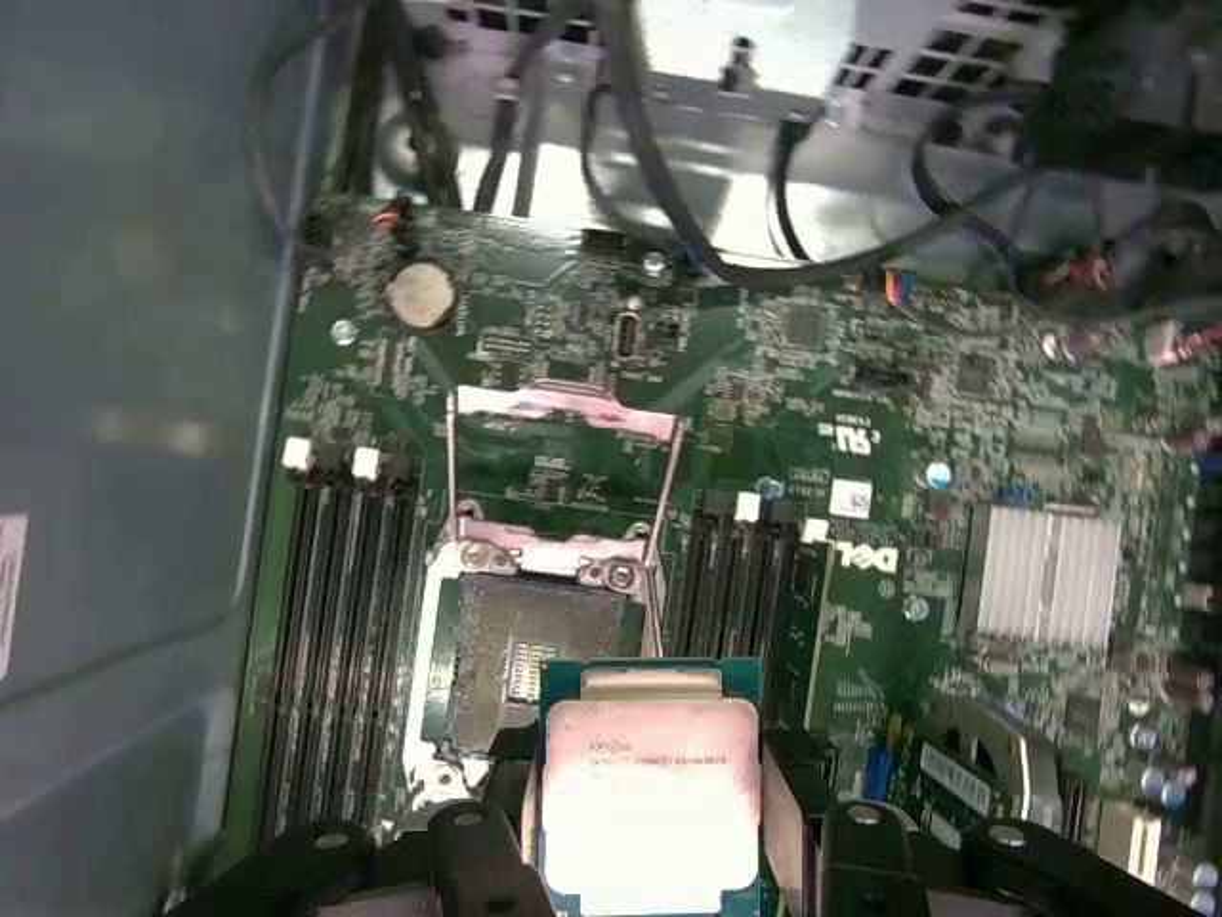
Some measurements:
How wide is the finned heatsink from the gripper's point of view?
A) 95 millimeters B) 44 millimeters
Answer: B)
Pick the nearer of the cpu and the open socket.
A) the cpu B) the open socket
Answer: A)
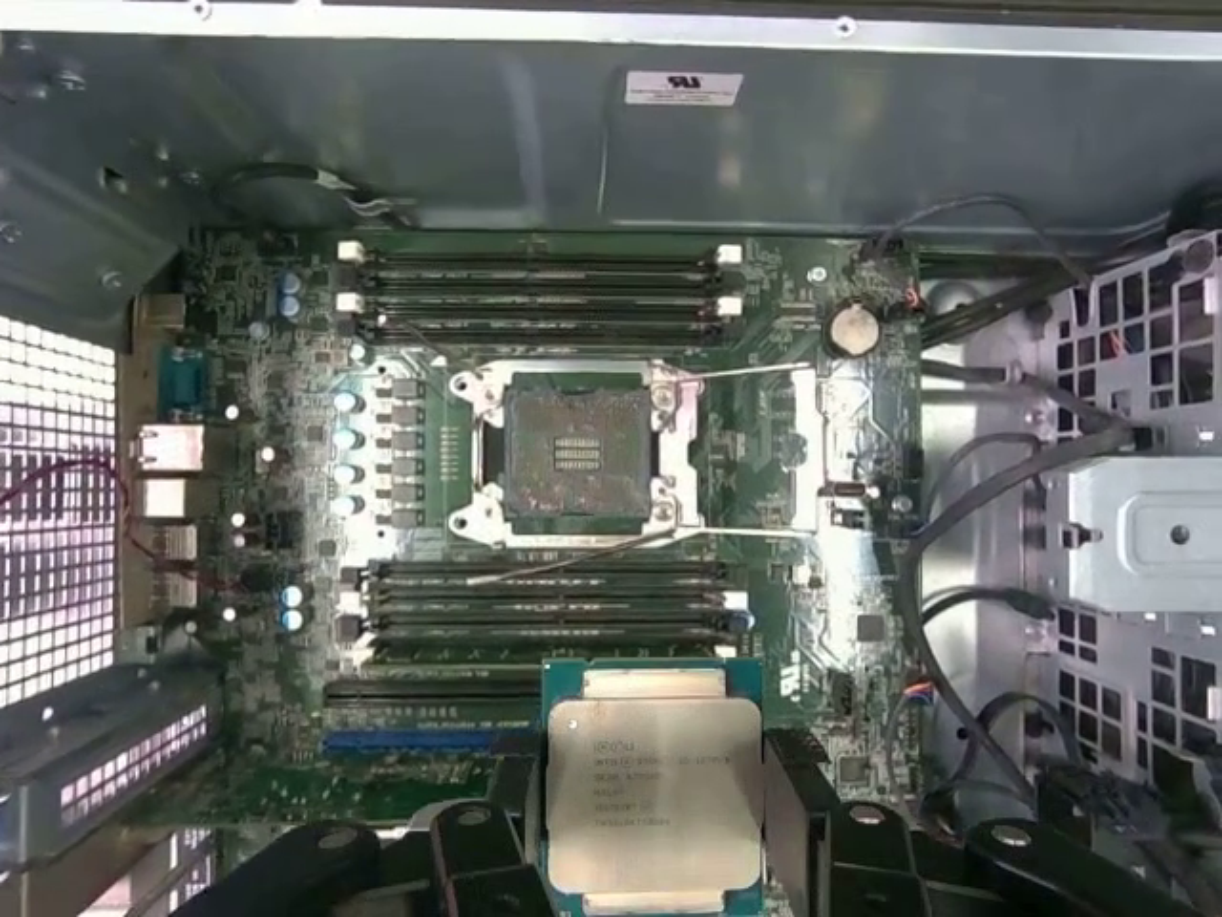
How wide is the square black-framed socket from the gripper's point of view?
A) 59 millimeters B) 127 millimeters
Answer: A)
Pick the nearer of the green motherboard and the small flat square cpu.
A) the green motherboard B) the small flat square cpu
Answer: B)
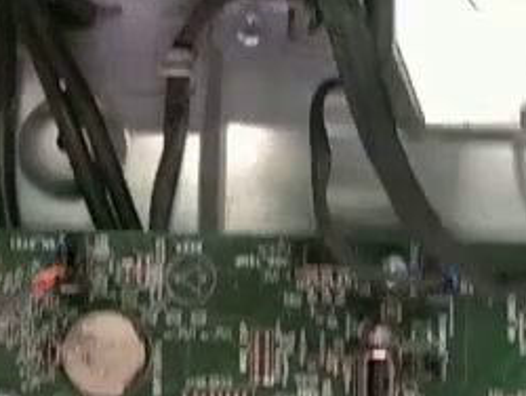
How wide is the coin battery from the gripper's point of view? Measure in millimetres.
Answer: 22 millimeters.
